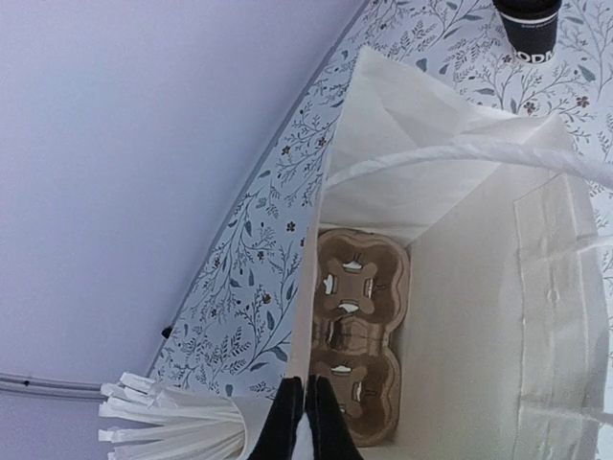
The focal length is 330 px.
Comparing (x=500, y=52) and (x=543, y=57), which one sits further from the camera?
(x=500, y=52)

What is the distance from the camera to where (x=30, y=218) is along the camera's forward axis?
14.79 inches

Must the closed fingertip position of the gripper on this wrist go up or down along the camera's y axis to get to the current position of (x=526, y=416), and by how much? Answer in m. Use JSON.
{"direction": "down", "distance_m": 0.045}

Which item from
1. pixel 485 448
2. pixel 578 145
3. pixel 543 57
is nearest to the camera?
pixel 485 448

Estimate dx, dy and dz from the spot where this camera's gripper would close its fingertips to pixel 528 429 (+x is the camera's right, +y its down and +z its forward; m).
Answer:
(0.112, 0.051, 0.021)

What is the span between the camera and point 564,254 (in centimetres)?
12.1

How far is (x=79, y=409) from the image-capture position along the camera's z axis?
1.653 feet

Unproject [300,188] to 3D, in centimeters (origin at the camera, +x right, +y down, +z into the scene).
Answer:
(-0.5, -5.9, 51.5)

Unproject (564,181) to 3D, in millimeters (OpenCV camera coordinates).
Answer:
(131, -22, 127)

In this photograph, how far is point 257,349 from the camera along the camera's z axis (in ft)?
1.553

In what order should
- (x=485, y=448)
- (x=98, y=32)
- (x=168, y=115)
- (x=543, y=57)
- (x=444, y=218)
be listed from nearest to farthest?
1. (x=485, y=448)
2. (x=444, y=218)
3. (x=543, y=57)
4. (x=98, y=32)
5. (x=168, y=115)

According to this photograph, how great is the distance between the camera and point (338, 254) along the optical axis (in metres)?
0.280

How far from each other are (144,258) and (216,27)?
0.414m

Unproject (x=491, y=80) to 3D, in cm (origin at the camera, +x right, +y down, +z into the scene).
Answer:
(25.8, -19.8, 36.7)

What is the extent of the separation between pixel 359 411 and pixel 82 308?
50.9 cm

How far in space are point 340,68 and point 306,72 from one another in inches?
2.97

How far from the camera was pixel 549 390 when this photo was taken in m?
0.111

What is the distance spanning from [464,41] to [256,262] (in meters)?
0.487

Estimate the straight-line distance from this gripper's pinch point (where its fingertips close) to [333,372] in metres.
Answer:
0.191

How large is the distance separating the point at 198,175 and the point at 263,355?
0.318 metres

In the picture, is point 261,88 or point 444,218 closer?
point 444,218

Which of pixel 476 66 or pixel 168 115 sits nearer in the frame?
pixel 476 66

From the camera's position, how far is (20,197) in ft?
1.163

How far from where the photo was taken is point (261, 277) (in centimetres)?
51.0

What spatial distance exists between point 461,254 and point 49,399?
76.9cm

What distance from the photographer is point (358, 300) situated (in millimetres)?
284

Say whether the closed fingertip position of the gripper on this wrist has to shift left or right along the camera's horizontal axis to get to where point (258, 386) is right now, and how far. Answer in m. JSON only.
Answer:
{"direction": "left", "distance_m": 0.069}
